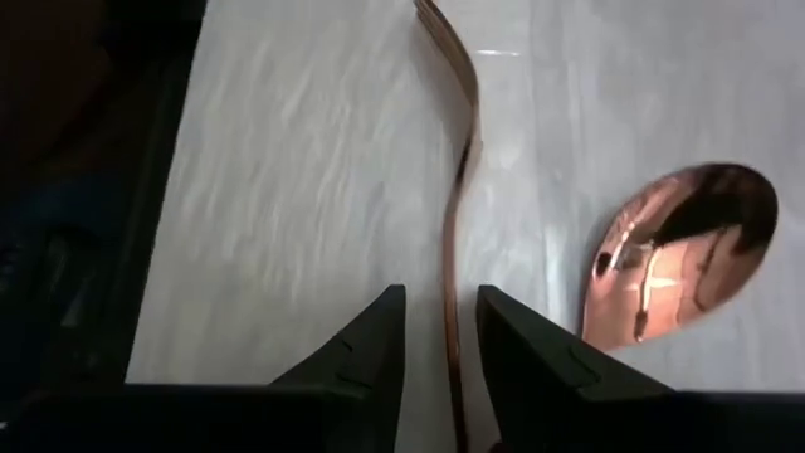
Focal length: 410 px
For a straight-on approach to the slim copper handle, shift the end effector 0 cm right and 1 cm up.
The left-right offset of the spoon bowl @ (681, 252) with respect to the end effector is 6 cm right.
The slim copper handle lies at roughly 11 cm from the camera.
